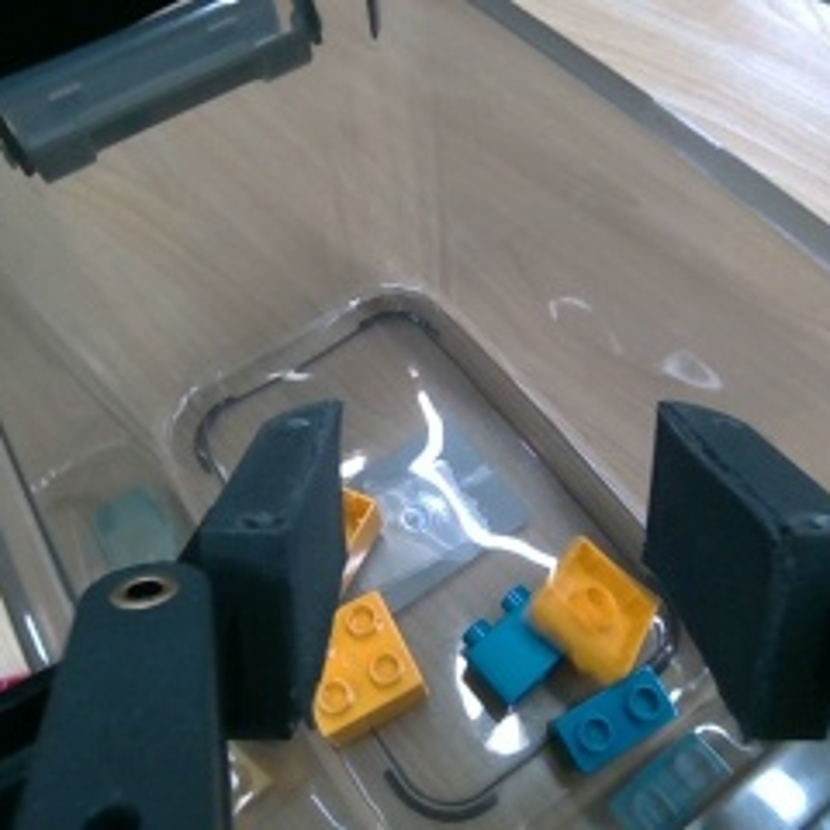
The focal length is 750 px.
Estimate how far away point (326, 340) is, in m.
0.30
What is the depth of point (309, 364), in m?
0.30
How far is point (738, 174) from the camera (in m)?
0.16
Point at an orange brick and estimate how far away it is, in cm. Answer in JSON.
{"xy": [593, 610], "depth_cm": 21.5}
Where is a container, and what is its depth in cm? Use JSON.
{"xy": [226, 223], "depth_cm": 26.2}
